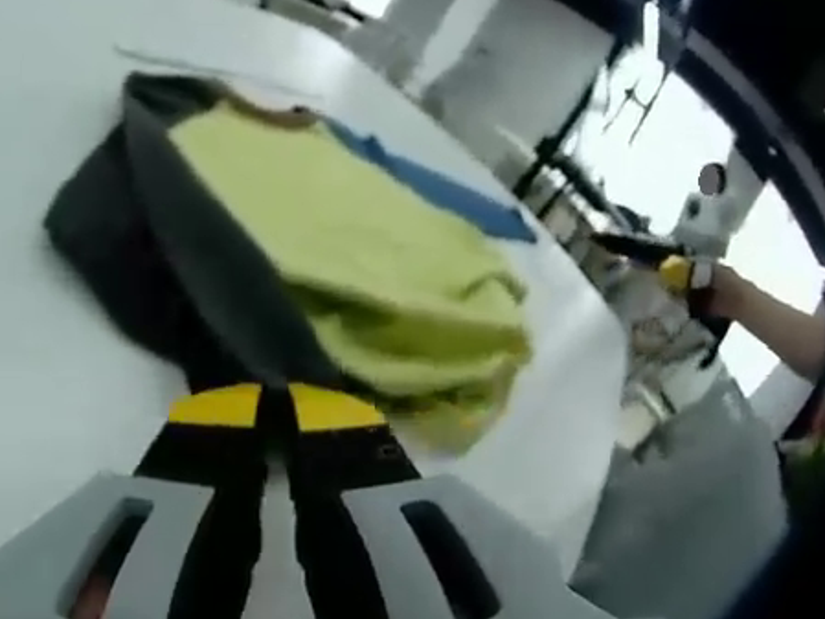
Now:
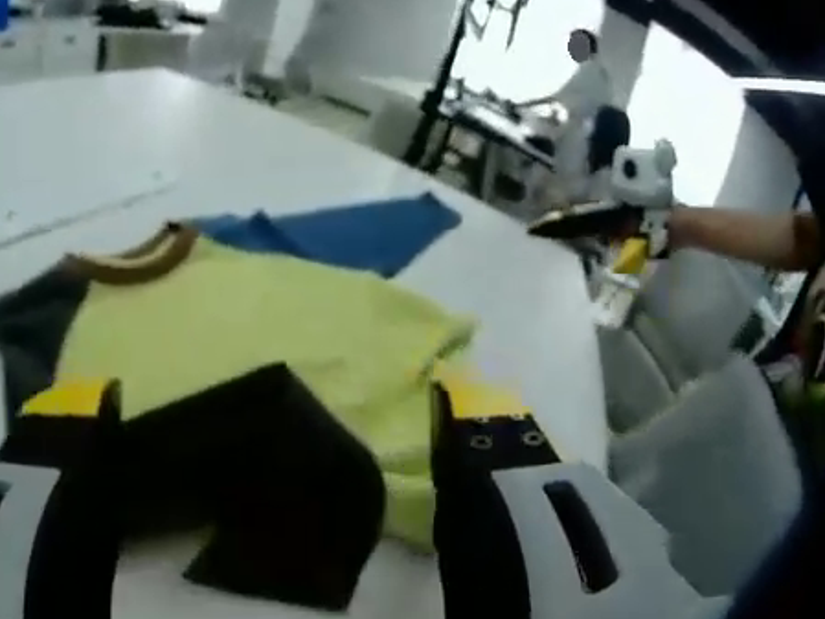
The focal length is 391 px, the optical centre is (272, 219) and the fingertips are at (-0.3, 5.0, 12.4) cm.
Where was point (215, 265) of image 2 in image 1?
[326, 144]
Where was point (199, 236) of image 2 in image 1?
[319, 121]
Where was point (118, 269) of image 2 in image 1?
[248, 104]
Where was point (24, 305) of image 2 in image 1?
[160, 86]
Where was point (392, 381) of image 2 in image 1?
[440, 277]
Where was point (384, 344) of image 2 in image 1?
[444, 255]
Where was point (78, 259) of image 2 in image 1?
[219, 82]
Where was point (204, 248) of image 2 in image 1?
[320, 130]
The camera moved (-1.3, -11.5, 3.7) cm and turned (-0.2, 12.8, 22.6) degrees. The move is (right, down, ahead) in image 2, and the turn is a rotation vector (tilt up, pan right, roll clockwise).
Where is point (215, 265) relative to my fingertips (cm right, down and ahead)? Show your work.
Match in image 1: (326, 144)
Lens distortion: small
With the camera's turn undone = (326, 144) rotated by (0.2, -12.8, -22.6) degrees = (207, 144)
Shift in y = 144 - 265 = -121 px
Pixels from centre = 144 - 219 = -75 px
Depth = (focal length * move down - pixels from centre * move ahead) / shift = (391 * (-11.5) - (-75) * 3.7) / (-121) = (-4496.5 - (-277.5)) / (-121) = -4219 / (-121) = 34.9 cm
Right of the camera = (x - centre x) * depth / focal length = (215 - 272) * 34.9 / 391 = -5.1 cm
Down from the camera = (y - centre y) * depth / focal length = (265 - 219) * 34.9 / 391 = 4.1 cm
Offset = (right, down, depth) - fingertips = (-5.1, 4.1, 34.9) - (-0.3, 5.0, 12.4) = (-4.8, -0.9, 22.5) cm
Would the fingertips close on that exact spot? no
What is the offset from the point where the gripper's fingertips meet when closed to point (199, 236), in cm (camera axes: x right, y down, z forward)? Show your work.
Match in image 1: (319, 121)
Lens distortion: small
With the camera's turn undone = (319, 121) rotated by (0.2, -12.8, -22.6) degrees = (191, 125)
Shift in y = 125 - 236 = -111 px
Pixels from centre = 125 - 219 = -94 px
Depth = (focal length * move down - pixels from centre * move ahead) / shift = (391 * (-11.5) - (-94) * 3.7) / (-111) = (-4496.5 - (-347.8)) / (-111) = -4148.7 / (-111) = 37.4 cm
Right of the camera = (x - centre x) * depth / focal length = (199 - 272) * 37.4 / 391 = -7.0 cm
Down from the camera = (y - centre y) * depth / focal length = (236 - 219) * 37.4 / 391 = 1.6 cm
Offset = (right, down, depth) - fingertips = (-7.0, 1.6, 37.4) - (-0.3, 5.0, 12.4) = (-6.7, -3.4, 25.0) cm
Would the fingertips close on that exact spot? no
